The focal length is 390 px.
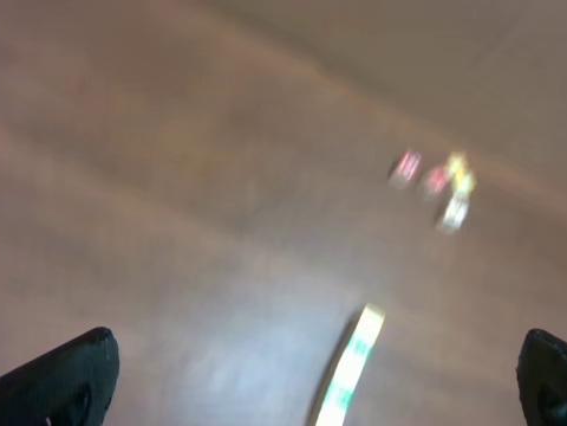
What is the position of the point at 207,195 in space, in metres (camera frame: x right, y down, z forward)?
(-0.103, -0.023, 0.533)

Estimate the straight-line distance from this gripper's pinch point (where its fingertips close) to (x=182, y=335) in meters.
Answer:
0.394

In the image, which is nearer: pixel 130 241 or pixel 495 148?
pixel 130 241

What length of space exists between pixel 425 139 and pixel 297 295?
15.13 inches

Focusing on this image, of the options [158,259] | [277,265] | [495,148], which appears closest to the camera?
[158,259]

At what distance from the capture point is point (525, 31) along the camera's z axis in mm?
529

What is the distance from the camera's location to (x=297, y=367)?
0.467 m

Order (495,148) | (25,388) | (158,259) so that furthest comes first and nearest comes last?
(495,148)
(158,259)
(25,388)

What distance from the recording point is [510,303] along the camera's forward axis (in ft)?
1.900

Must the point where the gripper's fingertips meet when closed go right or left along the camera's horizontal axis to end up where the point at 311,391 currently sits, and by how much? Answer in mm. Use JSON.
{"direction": "right", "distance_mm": 28}

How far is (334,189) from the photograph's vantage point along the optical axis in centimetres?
58.7

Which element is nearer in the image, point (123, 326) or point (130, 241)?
point (123, 326)

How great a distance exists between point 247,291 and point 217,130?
0.244 metres

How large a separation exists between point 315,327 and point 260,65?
1.432 ft

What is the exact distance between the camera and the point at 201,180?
21.28 inches

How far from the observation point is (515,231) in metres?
0.644

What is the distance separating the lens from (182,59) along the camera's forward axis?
619 mm

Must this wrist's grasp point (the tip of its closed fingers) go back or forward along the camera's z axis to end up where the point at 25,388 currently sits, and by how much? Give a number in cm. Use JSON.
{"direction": "back", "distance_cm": 2.6}

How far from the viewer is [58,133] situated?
520 millimetres

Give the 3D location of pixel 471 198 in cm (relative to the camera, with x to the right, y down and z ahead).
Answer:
(33.1, -2.6, 65.0)

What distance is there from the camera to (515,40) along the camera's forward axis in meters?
0.545

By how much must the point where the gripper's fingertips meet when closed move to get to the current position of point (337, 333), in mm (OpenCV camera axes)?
(64, 123, 402)

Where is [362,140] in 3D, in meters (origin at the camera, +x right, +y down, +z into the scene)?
(0.133, -0.123, 0.642)

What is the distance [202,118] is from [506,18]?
0.464 metres

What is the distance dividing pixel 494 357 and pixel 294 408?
0.307 meters

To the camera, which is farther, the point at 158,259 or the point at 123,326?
the point at 158,259

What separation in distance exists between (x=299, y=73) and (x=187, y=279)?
40.3cm
